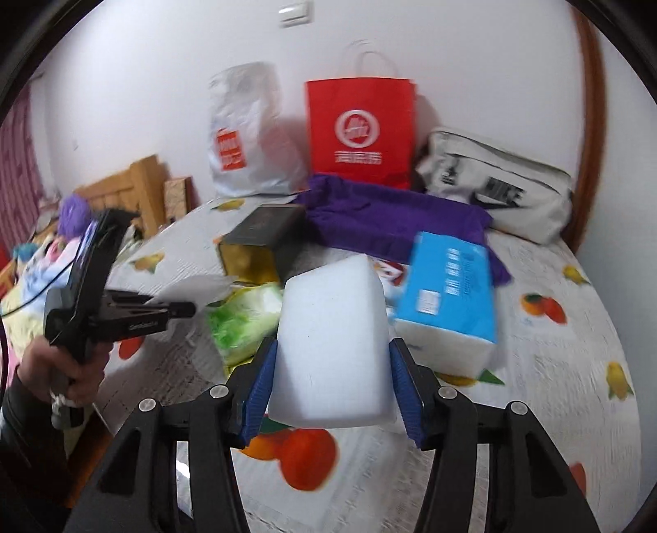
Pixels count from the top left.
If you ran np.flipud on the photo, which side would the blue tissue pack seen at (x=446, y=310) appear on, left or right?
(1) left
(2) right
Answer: 2
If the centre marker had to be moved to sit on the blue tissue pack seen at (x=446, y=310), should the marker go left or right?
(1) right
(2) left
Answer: 1
